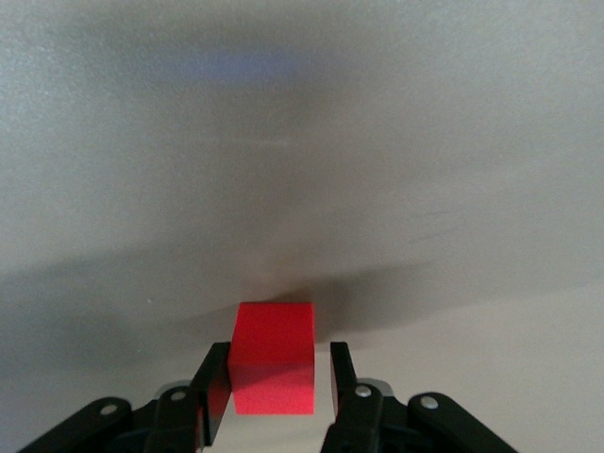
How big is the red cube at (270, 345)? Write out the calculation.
Real span ≈ 4.7 cm
Edge pixels: (270, 302), (270, 413)
Span in pixels = 413 - 302 = 111 px
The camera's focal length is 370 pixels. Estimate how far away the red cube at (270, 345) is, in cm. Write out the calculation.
Distance from the camera = focal length × real span / span in pixels = 370 × 4.7 / 111 = 15.7 cm
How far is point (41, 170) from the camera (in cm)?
13.7
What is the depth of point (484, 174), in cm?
13.7
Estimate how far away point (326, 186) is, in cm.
14.0
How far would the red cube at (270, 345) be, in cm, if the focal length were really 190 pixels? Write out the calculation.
Distance from the camera = focal length × real span / span in pixels = 190 × 4.7 / 111 = 8.0 cm
